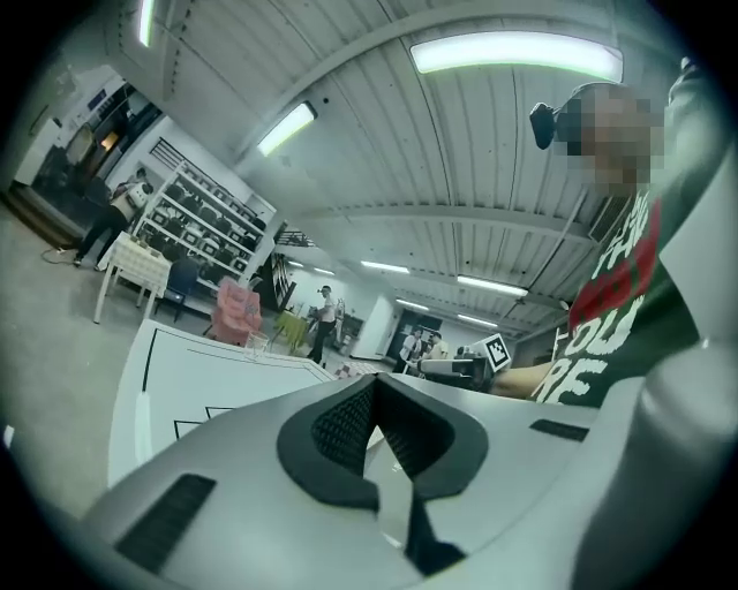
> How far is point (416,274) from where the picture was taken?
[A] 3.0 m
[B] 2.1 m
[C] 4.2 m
[C] 4.2 m
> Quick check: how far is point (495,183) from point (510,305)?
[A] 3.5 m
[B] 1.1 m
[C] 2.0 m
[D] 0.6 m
[A] 3.5 m
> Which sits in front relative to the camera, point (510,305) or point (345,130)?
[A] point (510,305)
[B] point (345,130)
[B] point (345,130)
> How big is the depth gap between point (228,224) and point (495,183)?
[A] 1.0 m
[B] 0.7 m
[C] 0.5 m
[A] 1.0 m
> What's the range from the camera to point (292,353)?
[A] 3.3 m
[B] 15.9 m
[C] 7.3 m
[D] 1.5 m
[A] 3.3 m
